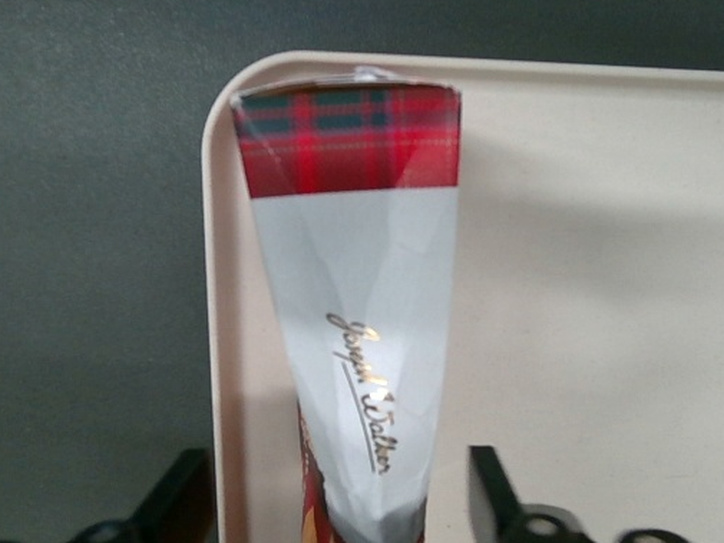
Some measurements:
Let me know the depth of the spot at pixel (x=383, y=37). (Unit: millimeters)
194

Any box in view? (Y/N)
Y

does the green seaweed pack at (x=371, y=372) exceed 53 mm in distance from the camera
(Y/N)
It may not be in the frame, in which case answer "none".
none

